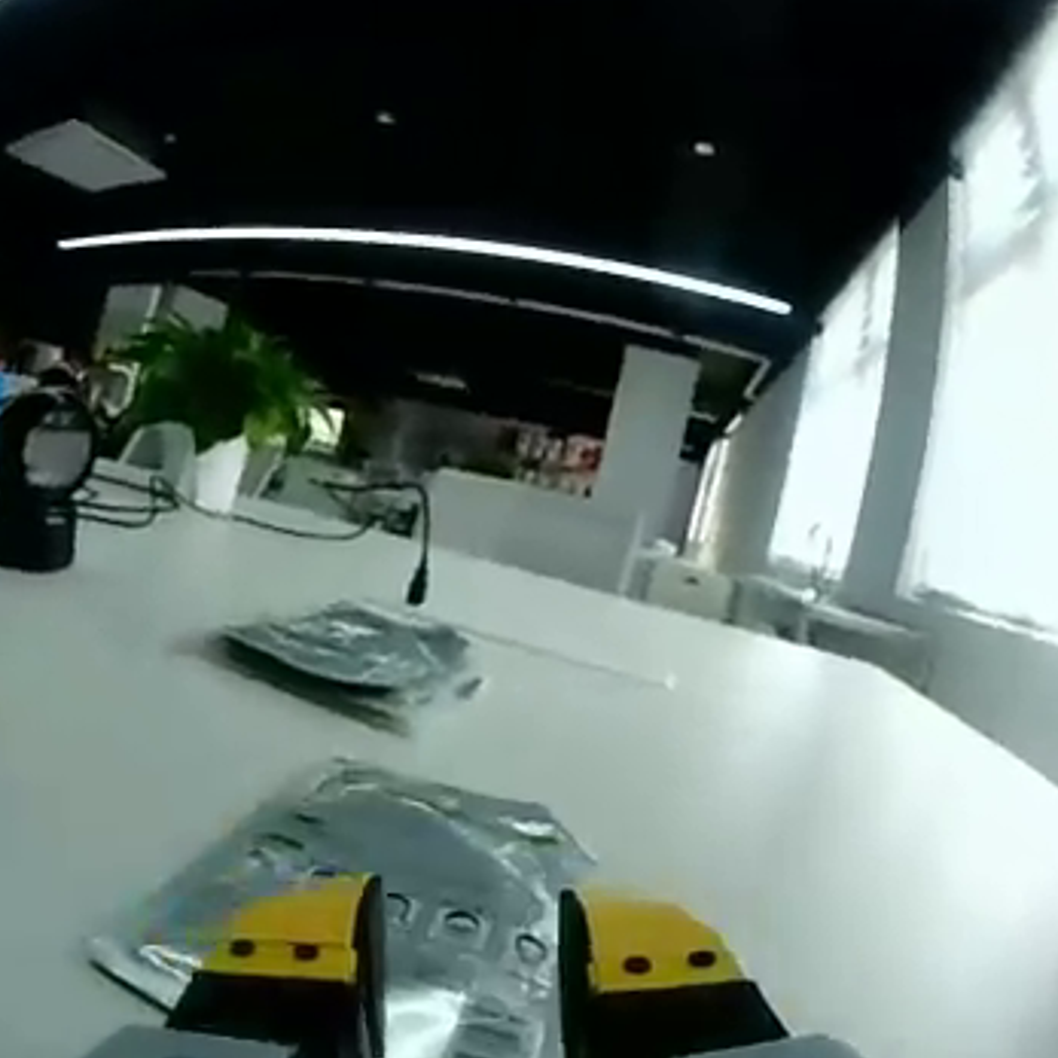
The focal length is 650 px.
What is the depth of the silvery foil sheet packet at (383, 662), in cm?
40.4
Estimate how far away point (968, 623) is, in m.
1.361
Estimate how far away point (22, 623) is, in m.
0.296
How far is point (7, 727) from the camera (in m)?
0.196
